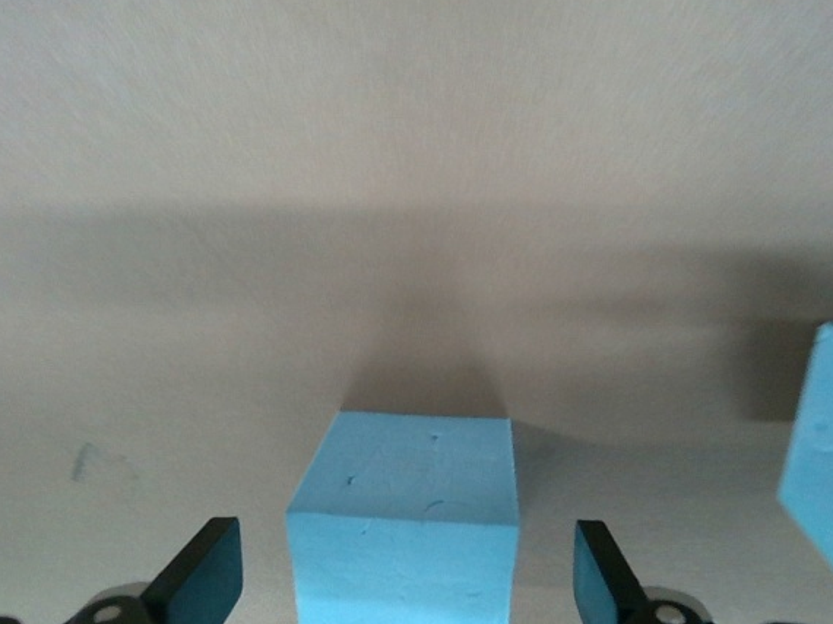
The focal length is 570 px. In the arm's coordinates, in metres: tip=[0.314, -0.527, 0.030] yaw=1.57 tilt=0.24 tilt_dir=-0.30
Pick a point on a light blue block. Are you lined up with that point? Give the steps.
Light blue block: pixel (404, 557)
Spot straight below the gripper: (407, 552)
Offset right in the picture ≈ 0.002 m
Offset up in the picture ≈ 0.012 m
Picture right, in the arm's axes = (cos(yaw), sin(yaw)) = (cos(1.57), sin(1.57)) = (0.001, 1.000)
Picture up, in the arm's axes = (-sin(yaw), cos(yaw)) = (-1.000, 0.001)
Move = offset right · picture right + offset up · picture up = 0.002 · (0.001, 1.000) + 0.012 · (-1.000, 0.001) = (-0.012, 0.002) m
Goal = tip + move = (0.314, -0.527) + (-0.012, 0.002) = (0.302, -0.525) m
Distance to move = √((-0.012)² + 0.002²) = 0.012 m
Lined up (within 0.02 m)? 0.012 < 0.02, so yes
